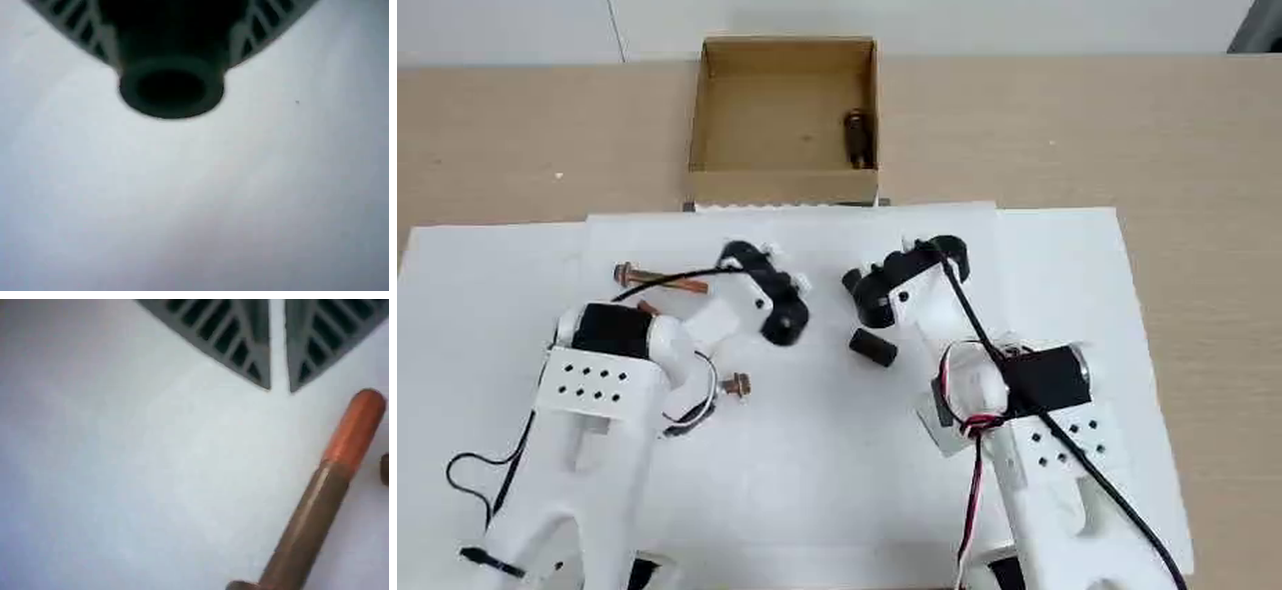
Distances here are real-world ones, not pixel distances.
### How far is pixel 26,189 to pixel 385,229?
About 11.4 inches

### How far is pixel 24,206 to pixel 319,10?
About 10.1 inches

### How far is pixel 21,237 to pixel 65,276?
About 1.9 inches

